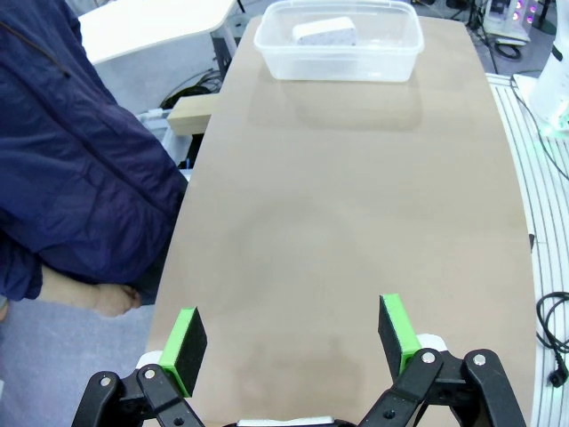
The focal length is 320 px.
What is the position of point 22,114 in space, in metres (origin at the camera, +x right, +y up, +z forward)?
(-0.369, 0.146, 0.323)

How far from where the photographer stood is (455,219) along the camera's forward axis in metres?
0.462

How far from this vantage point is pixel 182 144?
1730 mm

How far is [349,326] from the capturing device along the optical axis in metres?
0.423

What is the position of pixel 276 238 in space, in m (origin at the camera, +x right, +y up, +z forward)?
(-0.016, -0.031, 0.496)

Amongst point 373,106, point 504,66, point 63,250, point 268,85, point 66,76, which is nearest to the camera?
point 66,76

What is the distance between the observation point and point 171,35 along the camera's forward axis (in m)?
0.836

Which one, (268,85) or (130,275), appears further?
(268,85)

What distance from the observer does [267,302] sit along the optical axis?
1.497 ft

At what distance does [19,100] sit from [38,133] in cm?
6.2

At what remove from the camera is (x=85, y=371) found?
1.385 meters

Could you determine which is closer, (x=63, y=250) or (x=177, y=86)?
(x=63, y=250)

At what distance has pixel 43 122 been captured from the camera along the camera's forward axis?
0.360 m

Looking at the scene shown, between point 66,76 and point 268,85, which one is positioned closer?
point 66,76

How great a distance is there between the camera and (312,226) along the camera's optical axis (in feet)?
1.626

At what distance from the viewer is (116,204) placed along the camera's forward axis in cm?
51.1

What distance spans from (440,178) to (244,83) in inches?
17.85

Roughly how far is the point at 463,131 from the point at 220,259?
0.493m

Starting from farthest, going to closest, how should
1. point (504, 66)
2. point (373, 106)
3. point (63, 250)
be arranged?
point (504, 66), point (373, 106), point (63, 250)

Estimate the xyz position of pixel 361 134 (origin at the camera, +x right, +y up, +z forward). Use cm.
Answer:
(13.3, 15.1, 55.6)

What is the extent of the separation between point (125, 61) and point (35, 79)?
2703mm

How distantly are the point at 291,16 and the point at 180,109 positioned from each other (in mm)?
1153

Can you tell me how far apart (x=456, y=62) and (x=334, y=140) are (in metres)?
0.379
